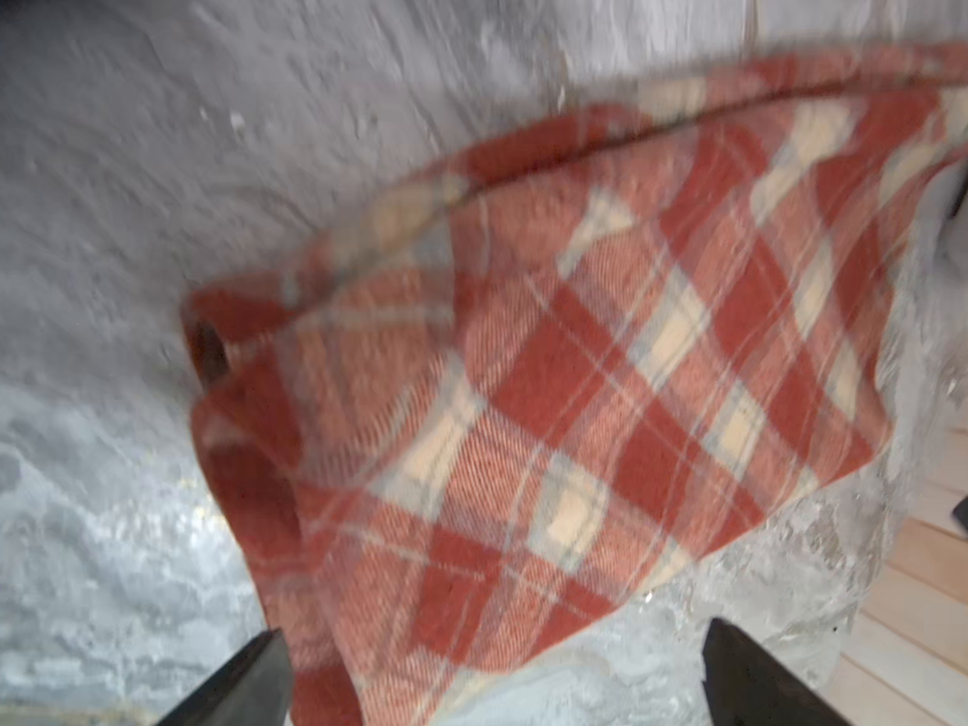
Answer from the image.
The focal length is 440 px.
To bring the tool in line with the cloth at pixel x=552, y=368, nudge it right.
Projected onto the approach axis, the distance from the fingertips to the cloth at pixel x=552, y=368 comes to 9.3 centimetres.
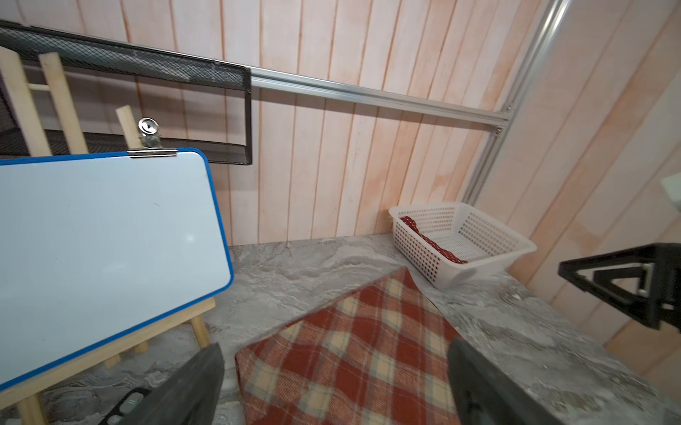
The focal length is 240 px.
To bring the tool in line with the cloth at pixel x=353, y=365, nudge it right.
Projected onto the approach axis, the distance from the fingertips to the cloth at pixel x=353, y=365 comes to 17.8 centimetres.
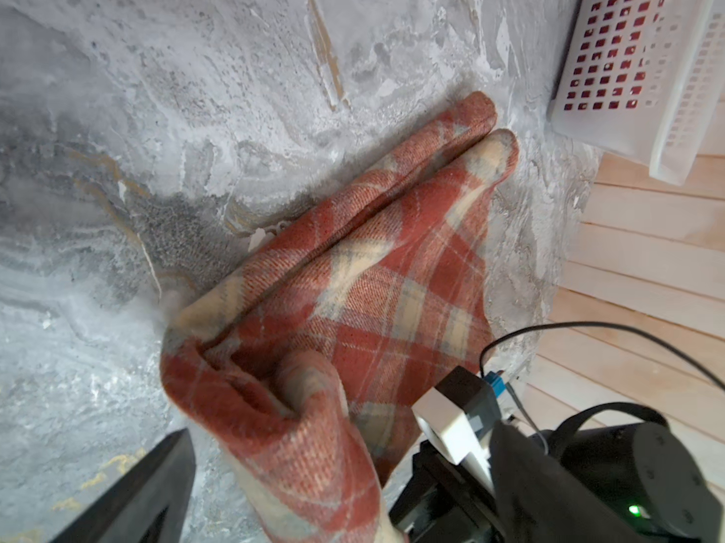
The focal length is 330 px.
To bring the tool in line with the cloth at pixel x=321, y=328, nudge it left.
Projected onto the approach axis, the distance from the fingertips to the white basket at pixel x=667, y=5 comes to 25.4 centimetres.
